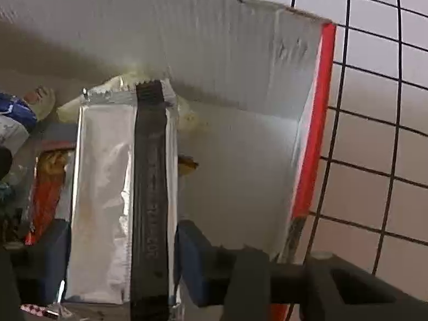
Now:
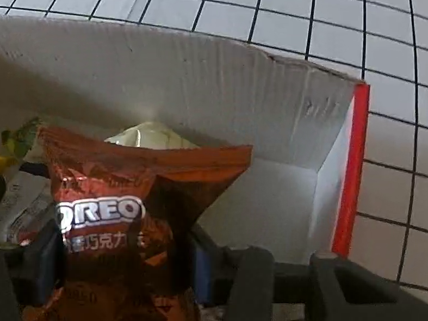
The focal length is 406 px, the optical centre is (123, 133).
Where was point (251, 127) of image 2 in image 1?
[232, 73]
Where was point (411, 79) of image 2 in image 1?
[394, 38]
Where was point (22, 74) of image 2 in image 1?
[16, 30]
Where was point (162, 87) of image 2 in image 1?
[146, 35]
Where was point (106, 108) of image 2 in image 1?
[95, 64]
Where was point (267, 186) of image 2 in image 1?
[251, 135]
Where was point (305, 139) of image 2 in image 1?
[285, 84]
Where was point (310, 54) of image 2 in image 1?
hidden
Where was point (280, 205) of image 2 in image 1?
[264, 153]
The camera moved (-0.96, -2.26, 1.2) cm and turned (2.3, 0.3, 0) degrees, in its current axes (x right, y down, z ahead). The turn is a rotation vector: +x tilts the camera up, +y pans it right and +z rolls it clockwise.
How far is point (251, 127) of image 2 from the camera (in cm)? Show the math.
Match in image 1: (232, 73)
Lens distortion: too large to triangulate
Depth ≈ 22.4 cm
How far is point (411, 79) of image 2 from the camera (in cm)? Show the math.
Match in image 1: (394, 38)
Lens distortion: too large to triangulate
Depth ≈ 25.6 cm
